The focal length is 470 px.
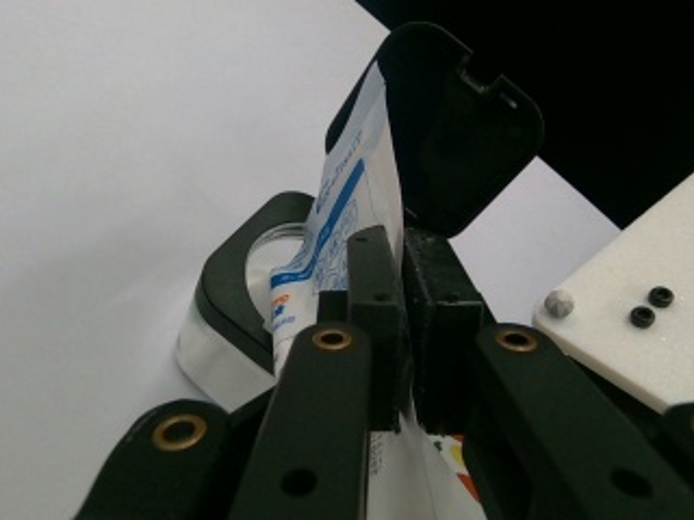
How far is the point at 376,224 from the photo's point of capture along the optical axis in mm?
124

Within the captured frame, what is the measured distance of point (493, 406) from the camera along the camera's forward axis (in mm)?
68

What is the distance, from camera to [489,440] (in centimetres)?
7.4

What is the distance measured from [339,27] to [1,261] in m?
0.365

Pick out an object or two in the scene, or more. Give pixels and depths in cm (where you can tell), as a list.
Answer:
- lid (463, 120): 18.2 cm
- black spout ring (235, 269)

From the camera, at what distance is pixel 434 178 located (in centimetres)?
19.8

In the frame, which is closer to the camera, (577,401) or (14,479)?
(577,401)

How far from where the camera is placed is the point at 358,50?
0.449 meters

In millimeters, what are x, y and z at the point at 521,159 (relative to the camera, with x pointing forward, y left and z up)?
(180, -67, 39)

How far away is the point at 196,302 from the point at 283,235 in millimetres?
44

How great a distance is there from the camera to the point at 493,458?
2.87 inches

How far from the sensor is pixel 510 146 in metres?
0.179

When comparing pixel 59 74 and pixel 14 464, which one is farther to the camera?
pixel 59 74

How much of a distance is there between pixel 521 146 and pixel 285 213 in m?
0.097

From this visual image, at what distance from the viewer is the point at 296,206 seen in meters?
0.202

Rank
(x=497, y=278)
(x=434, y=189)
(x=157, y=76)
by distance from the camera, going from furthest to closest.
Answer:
(x=497, y=278) → (x=157, y=76) → (x=434, y=189)

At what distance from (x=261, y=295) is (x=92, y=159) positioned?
163mm

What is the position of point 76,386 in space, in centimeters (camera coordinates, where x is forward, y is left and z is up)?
(20.4, 11.8, -5.5)
